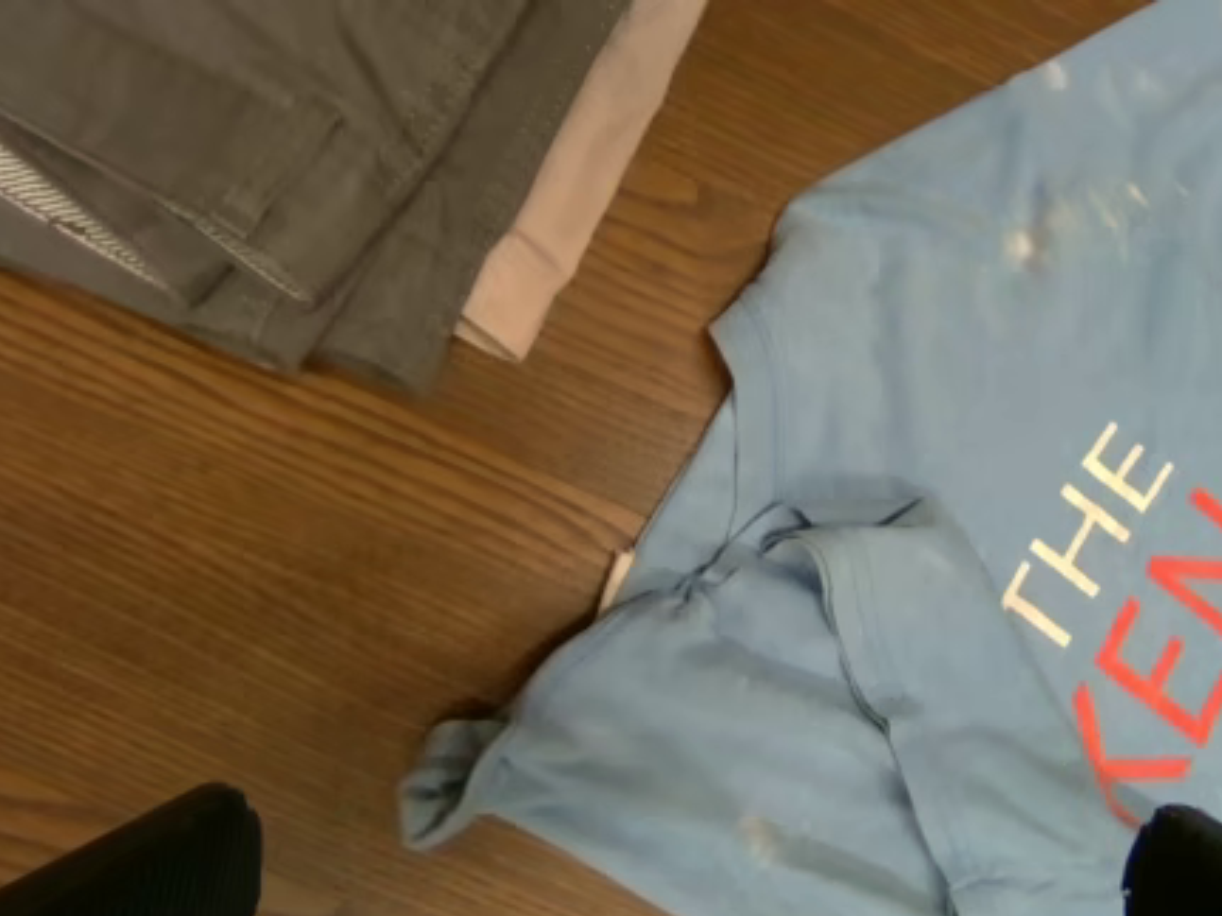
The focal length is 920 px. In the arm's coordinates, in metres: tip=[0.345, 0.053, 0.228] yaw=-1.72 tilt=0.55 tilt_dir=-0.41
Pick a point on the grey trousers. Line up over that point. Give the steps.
Grey trousers: pixel (284, 146)
Going straight down, the gripper lands at: (594, 656)
Offset right in the picture ≈ -0.090 m
Offset up in the picture ≈ 0.145 m
Picture right, in the arm's axes = (cos(yaw), sin(yaw)) = (cos(-1.72), sin(-1.72)) = (-0.149, -0.989)
Picture up, in the arm's axes = (-sin(yaw), cos(yaw)) = (0.989, -0.149)
Move = offset right × picture right + offset up × picture up = -0.090 × (-0.149, -0.989) + 0.145 × (0.989, -0.149) = (0.157, 0.067) m
New position = tip + move = (0.345, 0.053) + (0.157, 0.067) = (0.502, 0.120) m
Length of the move = √(0.157² + 0.067²) = 0.171 m
Lined up already (within 0.02 m)? 0.171 ≥ 0.02, so no
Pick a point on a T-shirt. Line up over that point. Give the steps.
T-shirt: pixel (1104, 548)
Going straight down, the gripper lands at: (594, 656)
Offset right in the picture ≈ 0.198 m
Offset up in the picture ≈ 0.041 m
Picture right, in the arm's axes = (cos(yaw), sin(yaw)) = (cos(-1.72), sin(-1.72)) = (-0.149, -0.989)
Picture up, in the arm's axes = (-sin(yaw), cos(yaw)) = (0.989, -0.149)
Move = offset right × picture right + offset up × picture up = 0.198 × (-0.149, -0.989) + 0.041 × (0.989, -0.149) = (0.011, -0.202) m
New position = tip + move = (0.345, 0.053) + (0.011, -0.202) = (0.356, -0.149) m
Length of the move = √(0.011² + (-0.202)²) = 0.202 m
Lined up already (within 0.02 m)? 0.202 ≥ 0.02, so no
